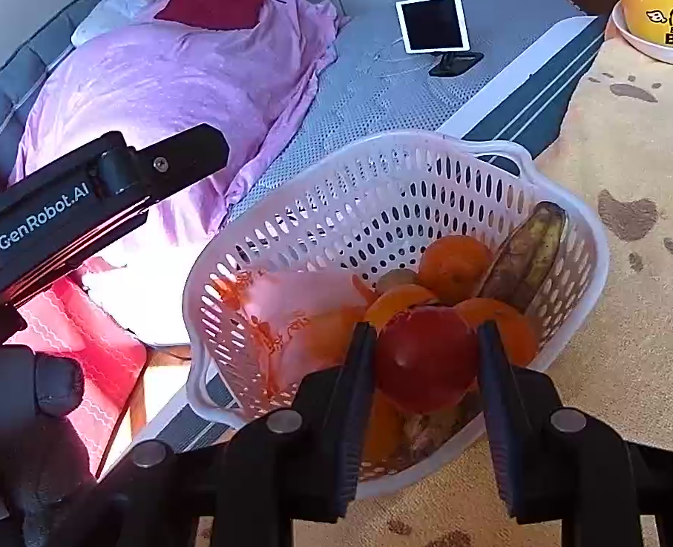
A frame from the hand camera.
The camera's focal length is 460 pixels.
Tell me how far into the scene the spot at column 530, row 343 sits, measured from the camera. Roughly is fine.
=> The spot at column 530, row 343 has a depth from the camera of 16 cm.
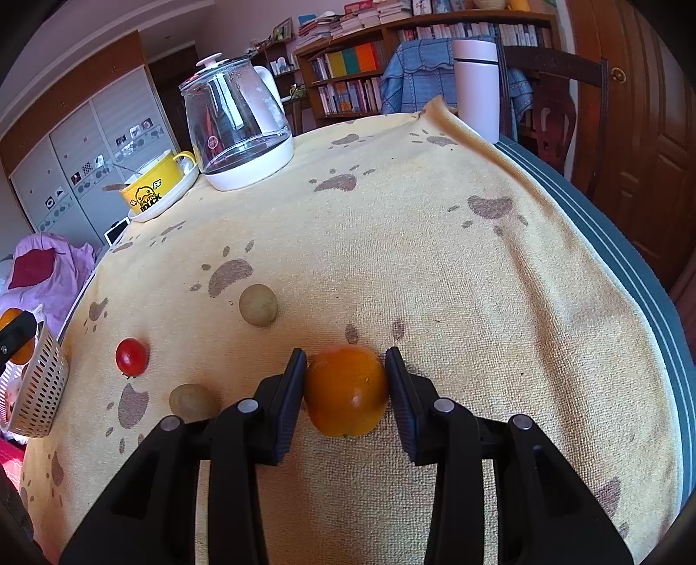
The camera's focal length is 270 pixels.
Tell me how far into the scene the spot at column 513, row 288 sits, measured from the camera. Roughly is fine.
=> The spot at column 513, row 288 has a depth from the camera of 15 cm.
